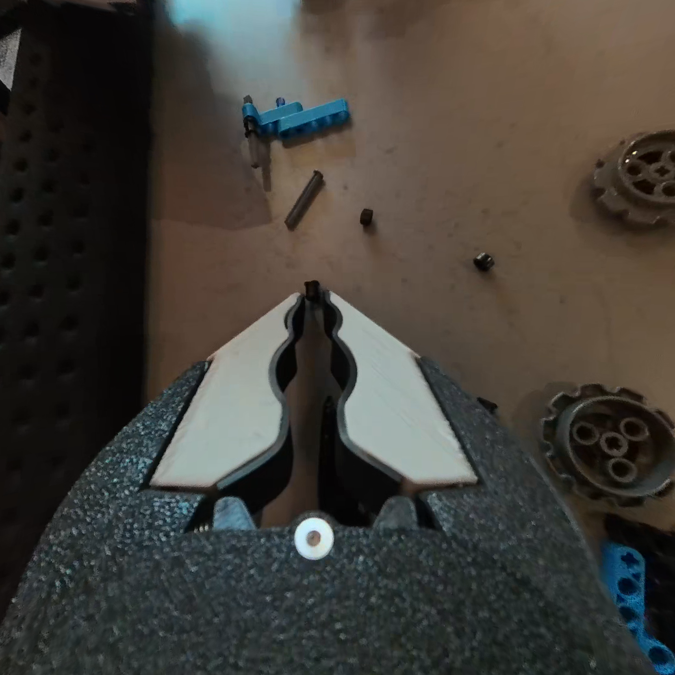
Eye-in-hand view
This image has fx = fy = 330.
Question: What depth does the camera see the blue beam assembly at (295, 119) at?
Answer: It's about 17 cm away.

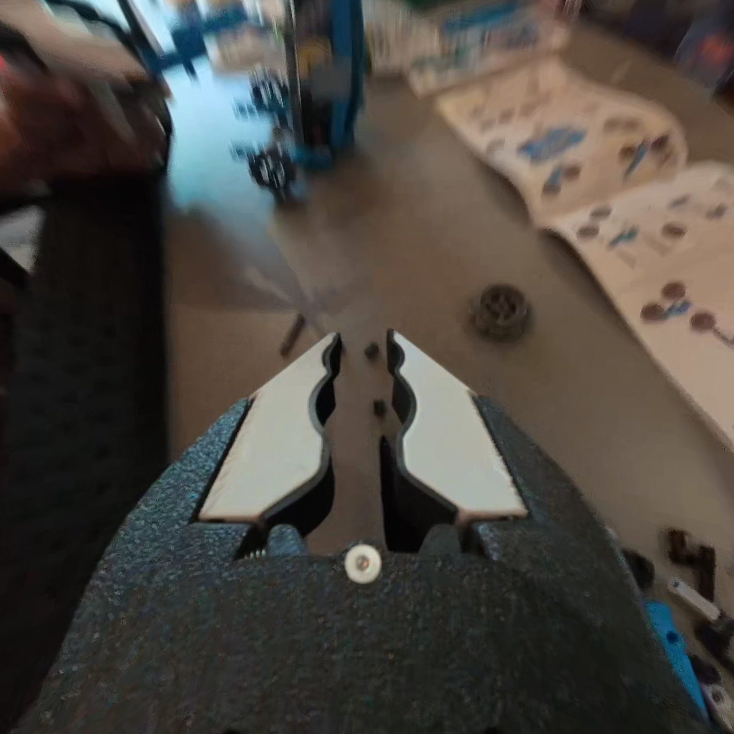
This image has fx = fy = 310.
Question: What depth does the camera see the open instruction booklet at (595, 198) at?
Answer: It's about 24 cm away.

